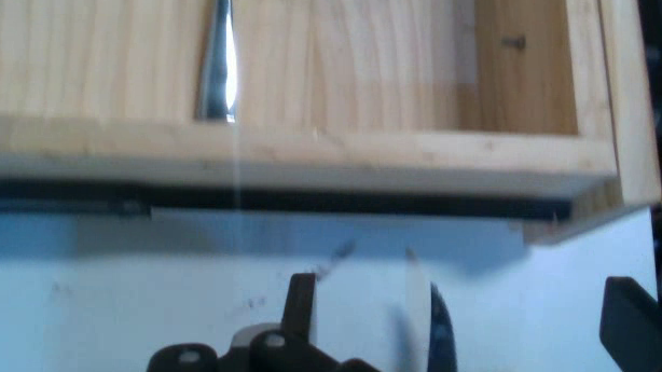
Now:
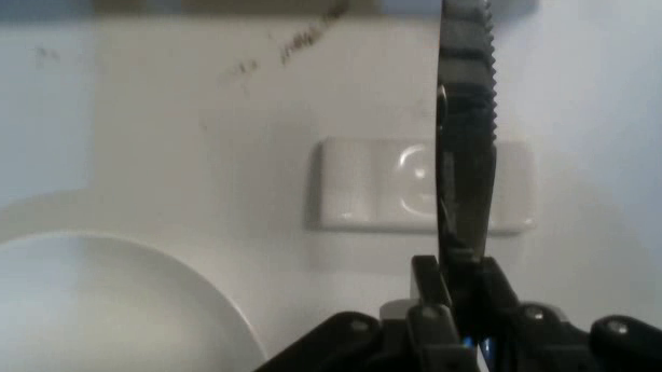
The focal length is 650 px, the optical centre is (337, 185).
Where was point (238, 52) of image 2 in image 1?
[248, 290]
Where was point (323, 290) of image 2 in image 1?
out of view
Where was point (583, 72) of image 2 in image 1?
[576, 318]
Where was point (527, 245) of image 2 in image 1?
out of view
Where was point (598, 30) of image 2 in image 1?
[588, 278]
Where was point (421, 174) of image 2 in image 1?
out of view
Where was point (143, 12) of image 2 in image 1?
[160, 250]
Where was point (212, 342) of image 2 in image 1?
out of view
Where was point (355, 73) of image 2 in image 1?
[359, 313]
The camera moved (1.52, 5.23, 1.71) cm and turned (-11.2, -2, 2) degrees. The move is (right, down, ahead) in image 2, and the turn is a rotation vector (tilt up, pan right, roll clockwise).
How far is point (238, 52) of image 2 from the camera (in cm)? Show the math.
Same point in image 1: (248, 290)
Lens distortion: small
Corrected for the turn = (248, 290) rotated by (11.2, 2, -2) degrees = (273, 164)
Disparity in y = 164 - 52 = 112 px
Pixels from centre = 164 - 185 = -21 px
Depth = (focal length * move down - pixels from centre * move ahead) / disparity = (650 * 5.23 - (-21) * 1.71) / 112 = (3399.5 - (-35.91)) / 112 = 3435.41 / 112 = 30.7 cm
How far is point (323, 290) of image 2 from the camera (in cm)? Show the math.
Same point in image 1: out of view, so can't triangulate
Depth by eye: about 30.3 cm
